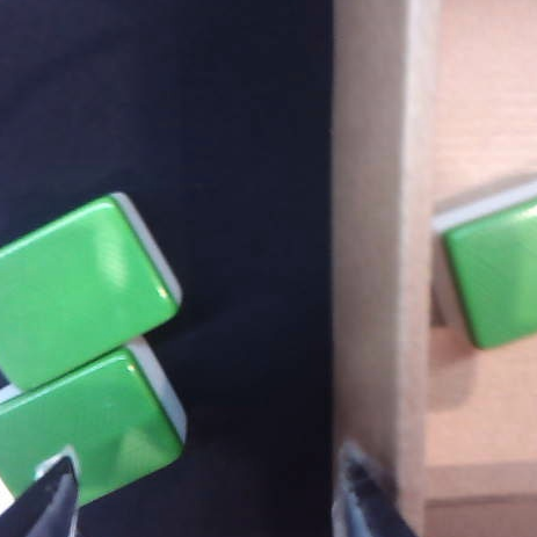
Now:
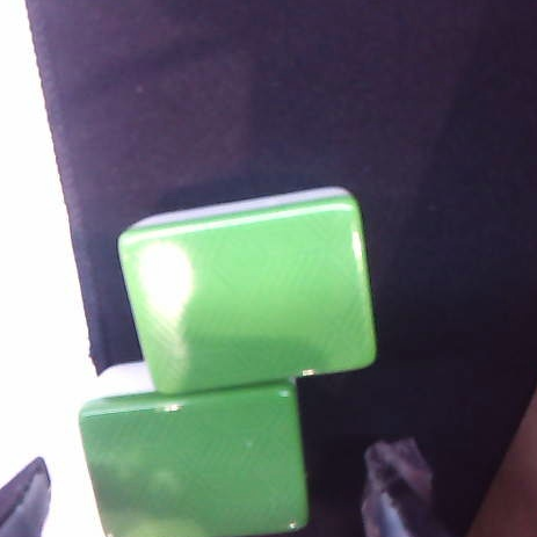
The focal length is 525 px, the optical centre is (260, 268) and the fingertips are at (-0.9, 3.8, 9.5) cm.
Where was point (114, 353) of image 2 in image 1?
out of view
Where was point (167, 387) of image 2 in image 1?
[28, 384]
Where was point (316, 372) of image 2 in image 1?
[137, 334]
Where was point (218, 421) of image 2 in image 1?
[77, 396]
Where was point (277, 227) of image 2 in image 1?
[58, 236]
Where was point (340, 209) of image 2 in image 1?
[101, 208]
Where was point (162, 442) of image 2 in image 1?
[41, 427]
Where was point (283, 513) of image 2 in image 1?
[158, 451]
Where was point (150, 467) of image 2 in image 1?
[39, 451]
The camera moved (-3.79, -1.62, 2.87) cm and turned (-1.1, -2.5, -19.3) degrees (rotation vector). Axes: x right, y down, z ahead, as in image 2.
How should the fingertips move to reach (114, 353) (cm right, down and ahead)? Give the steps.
Match in image 1: out of view, so can't triangulate
Estimated depth ≈ 12.3 cm
Right of the camera = (x − centre x) × depth ÷ focal length = (114 − 260) × 12.3 ÷ 525 = -3.4 cm
Down from the camera = (y − centre y) × depth ÷ focal length = (353 − 268) × 12.3 ÷ 525 = 2.0 cm
From the fingertips = (right, down, depth) − fingertips = (-3.4, 2.0, 12.3) − (-0.9, 3.8, 9.5) = (-2.5, -1.8, 2.8) cm
Is that point where the fingertips would close? no
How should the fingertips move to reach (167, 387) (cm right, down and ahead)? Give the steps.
Match in image 1: (28, 384)
Lens distortion: small
Corrected for the turn = (28, 384) rotated by (1.1, 2.5, 19.3) degrees = (32, 294)
Disparity in x = 32 − 167 = -135 px
Pixels from centre = 32 − 260 = -228 px
Depth = (focal length × move right − pixels from centre × move ahead) ÷ disparity = (525 × (-3.79) − (-228) × 2.87) ÷ (-135) = (-1989.75 − (-654.36)) ÷ (-135) = -1335.39 ÷ (-135) = 9.9 cm
Right of the camera = (x − centre x) × depth ÷ focal length = (167 − 260) × 9.9 ÷ 525 = -1.8 cm
Down from the camera = (y − centre y) × depth ÷ focal length = (387 − 268) × 9.9 ÷ 525 = 2.2 cm
From the fingertips = (right, down, depth) − fingertips = (-1.8, 2.2, 9.9) − (-0.9, 3.8, 9.5) = (-0.9, -1.6, 0.4) cm
Is that point where the fingertips would close? maybe
